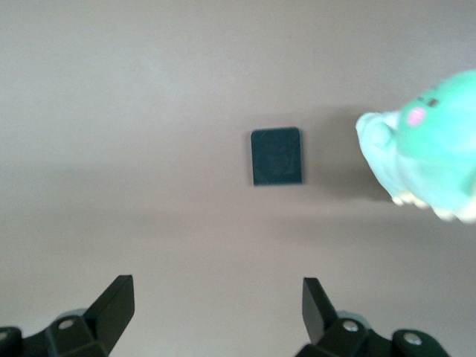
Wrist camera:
- In the image from the wrist camera, what shift lines the gripper up on the green plush toy at (431, 155)?
- Right 7.1 in; up 2.8 in
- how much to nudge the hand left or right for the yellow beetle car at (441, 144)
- Not in frame
